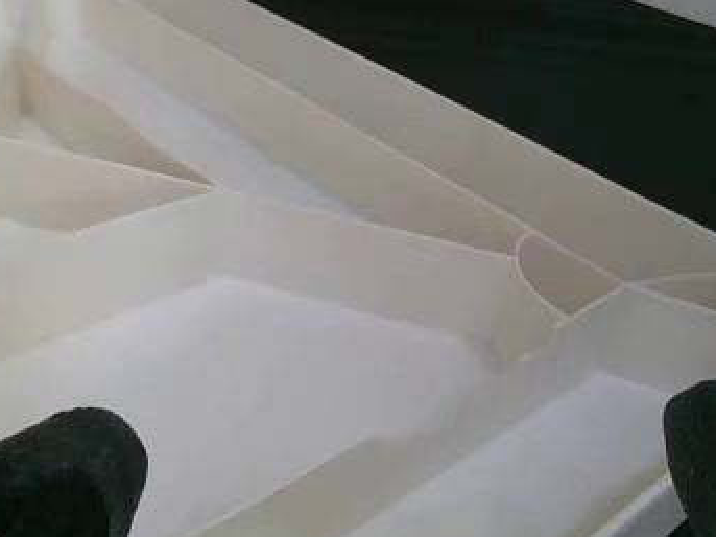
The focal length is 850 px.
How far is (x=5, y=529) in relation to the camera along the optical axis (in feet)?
0.222

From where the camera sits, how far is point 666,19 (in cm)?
71.1

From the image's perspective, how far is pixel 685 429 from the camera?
0.321ft

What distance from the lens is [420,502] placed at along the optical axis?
0.622 feet

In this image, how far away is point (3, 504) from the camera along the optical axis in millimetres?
69

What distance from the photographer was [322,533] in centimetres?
18.1

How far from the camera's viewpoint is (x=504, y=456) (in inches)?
7.91

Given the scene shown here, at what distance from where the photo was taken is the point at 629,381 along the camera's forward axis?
0.720 ft

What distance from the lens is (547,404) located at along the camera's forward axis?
0.697 feet
